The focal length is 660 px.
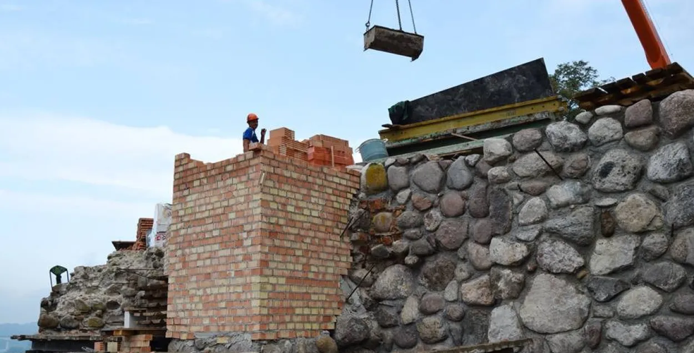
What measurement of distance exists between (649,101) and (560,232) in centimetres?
130

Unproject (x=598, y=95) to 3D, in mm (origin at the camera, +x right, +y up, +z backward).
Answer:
(2241, 721, -5867)

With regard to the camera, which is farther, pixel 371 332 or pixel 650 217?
pixel 371 332

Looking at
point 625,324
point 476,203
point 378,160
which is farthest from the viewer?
point 378,160

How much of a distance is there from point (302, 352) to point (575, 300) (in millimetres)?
2508

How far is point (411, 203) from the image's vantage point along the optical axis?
6.78 meters

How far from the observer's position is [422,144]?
7.79 meters

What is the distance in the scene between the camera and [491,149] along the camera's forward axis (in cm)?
622

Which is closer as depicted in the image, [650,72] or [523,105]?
[650,72]

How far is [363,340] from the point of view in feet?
21.8

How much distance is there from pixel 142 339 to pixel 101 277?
4.07m

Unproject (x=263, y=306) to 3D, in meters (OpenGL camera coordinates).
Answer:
(-0.75, -1.16, -5.94)

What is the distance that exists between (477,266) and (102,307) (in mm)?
6455

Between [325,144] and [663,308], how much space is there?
157 inches

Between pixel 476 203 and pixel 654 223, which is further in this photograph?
pixel 476 203

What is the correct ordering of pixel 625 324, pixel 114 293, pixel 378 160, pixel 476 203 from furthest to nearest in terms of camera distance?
pixel 114 293 → pixel 378 160 → pixel 476 203 → pixel 625 324

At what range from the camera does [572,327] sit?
5453mm

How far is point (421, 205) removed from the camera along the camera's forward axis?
668 cm

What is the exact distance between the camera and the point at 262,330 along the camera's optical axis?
5.92m

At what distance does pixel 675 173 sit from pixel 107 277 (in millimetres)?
8403

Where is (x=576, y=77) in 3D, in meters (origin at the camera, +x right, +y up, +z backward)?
(6.47, 2.79, -18.59)

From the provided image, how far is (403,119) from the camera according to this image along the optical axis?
27.1ft

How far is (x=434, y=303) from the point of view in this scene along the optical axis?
6.35m
